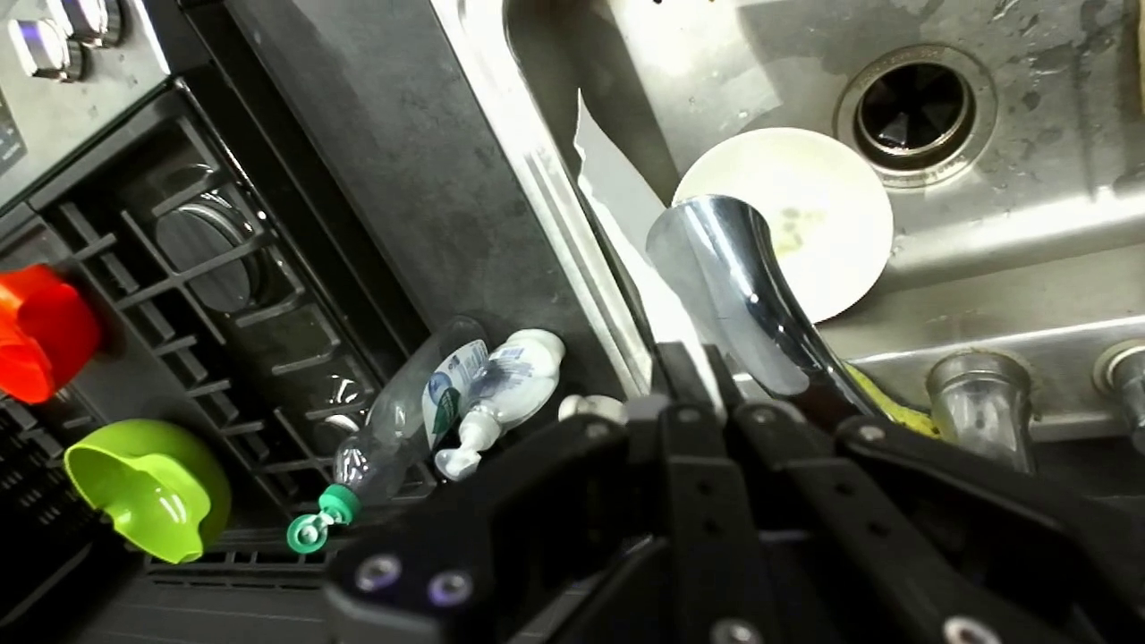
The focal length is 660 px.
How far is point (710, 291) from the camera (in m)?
0.314
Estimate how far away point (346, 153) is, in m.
0.587
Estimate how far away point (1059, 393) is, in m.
0.473
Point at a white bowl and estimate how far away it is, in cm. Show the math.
Pixel: (784, 168)
Edges: (722, 142), (878, 275)
Size in pixels = sqrt((878 - 722)^2 + (275 - 142)^2) = 205 px
Physical size ≈ 16.6 cm
Depth = focal length * physical size / size in pixels = 660 * 16.6 / 205 = 53.4 cm
